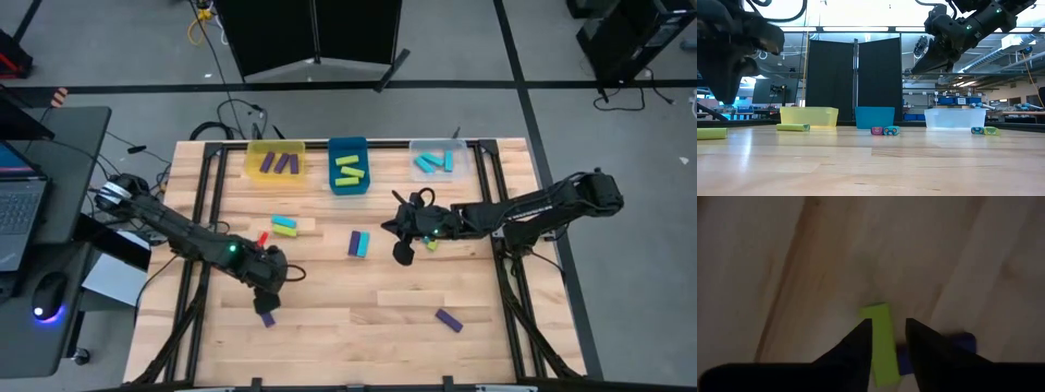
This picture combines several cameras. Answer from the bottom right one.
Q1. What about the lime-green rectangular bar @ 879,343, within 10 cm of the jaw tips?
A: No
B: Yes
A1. B

